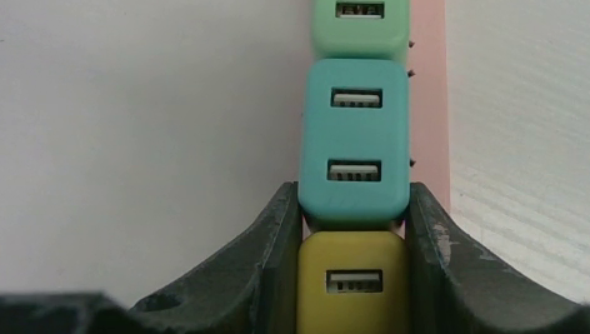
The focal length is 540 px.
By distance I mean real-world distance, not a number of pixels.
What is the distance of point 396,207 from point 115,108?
13.5 cm

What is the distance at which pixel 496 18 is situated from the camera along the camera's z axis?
20.9 centimetres

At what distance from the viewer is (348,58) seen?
5.29 inches

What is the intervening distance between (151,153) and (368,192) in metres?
0.112

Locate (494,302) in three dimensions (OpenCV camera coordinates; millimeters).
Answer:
(27, 18, 71)

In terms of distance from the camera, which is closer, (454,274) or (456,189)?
(454,274)

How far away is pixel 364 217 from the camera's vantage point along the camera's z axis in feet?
0.397

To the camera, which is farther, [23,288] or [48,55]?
[48,55]

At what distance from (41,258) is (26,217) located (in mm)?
17

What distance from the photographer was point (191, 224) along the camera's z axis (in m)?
0.200

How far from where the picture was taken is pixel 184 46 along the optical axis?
219 millimetres

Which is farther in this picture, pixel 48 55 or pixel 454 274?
pixel 48 55

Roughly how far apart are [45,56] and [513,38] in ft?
0.612

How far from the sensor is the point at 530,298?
0.072 m

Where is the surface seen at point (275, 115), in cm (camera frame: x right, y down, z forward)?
(-0.7, -2.0, 20.8)

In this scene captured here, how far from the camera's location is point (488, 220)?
7.46 inches

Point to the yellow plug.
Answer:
(354, 325)

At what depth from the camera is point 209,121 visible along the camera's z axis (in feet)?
0.688
